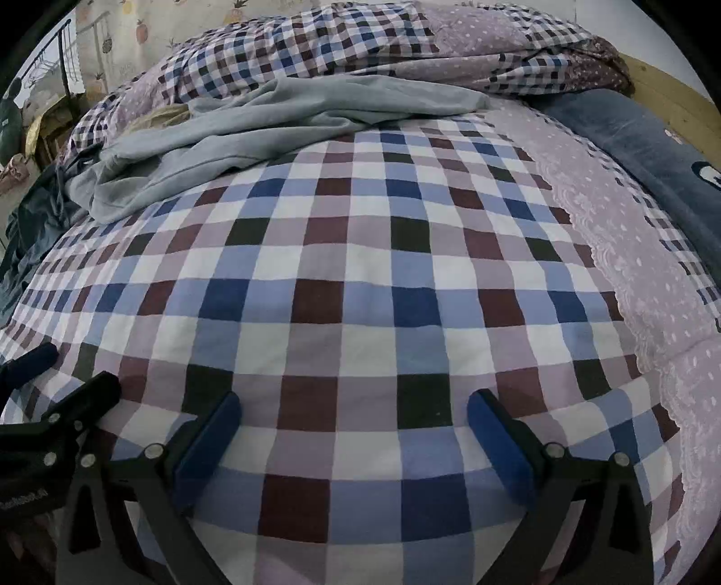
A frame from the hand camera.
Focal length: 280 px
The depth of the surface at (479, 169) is 22 centimeters.
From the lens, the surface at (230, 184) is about 20 centimeters away.
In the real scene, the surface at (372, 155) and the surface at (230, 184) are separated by 13 centimeters, point to point.
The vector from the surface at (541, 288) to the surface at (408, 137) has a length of 21 centimeters.
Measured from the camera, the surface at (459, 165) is 22 centimeters away.
